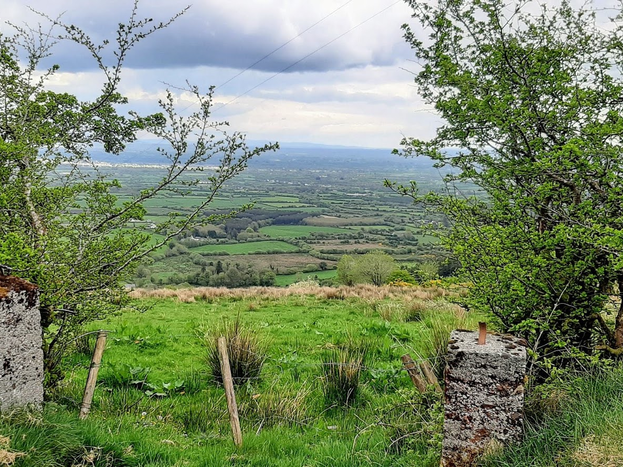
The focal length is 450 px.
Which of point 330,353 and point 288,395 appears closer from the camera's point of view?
point 288,395

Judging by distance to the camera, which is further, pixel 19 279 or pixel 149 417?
pixel 149 417

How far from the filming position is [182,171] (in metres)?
6.01

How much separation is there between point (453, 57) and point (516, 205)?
221 cm

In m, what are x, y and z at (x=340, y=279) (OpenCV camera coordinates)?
(1.95, 3.12, 30.92)

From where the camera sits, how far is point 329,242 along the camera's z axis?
5954 cm

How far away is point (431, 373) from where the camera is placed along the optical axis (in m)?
5.16

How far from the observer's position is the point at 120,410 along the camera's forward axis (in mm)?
5733

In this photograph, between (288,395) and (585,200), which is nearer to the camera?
(585,200)

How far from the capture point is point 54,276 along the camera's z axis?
4878 millimetres

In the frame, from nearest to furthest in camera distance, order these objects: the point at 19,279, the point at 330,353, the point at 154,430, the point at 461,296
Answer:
the point at 19,279 → the point at 154,430 → the point at 461,296 → the point at 330,353

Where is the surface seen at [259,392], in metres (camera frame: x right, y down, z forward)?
(-0.78, 2.38, 6.72)

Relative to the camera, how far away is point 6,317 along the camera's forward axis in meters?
3.88

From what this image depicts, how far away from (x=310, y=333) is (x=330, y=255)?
3966 centimetres

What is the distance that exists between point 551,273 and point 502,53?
2.49 m

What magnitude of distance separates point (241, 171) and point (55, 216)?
7.93 feet

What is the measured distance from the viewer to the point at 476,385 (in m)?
3.76

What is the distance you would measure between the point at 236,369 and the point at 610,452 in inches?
206

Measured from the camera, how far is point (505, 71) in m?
5.37

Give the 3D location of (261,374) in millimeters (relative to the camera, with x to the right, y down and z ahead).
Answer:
(-838, 2329, 7414)

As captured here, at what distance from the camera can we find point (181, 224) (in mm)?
5944

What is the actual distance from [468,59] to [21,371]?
6124mm

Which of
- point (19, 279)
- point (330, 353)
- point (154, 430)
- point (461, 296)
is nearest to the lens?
point (19, 279)
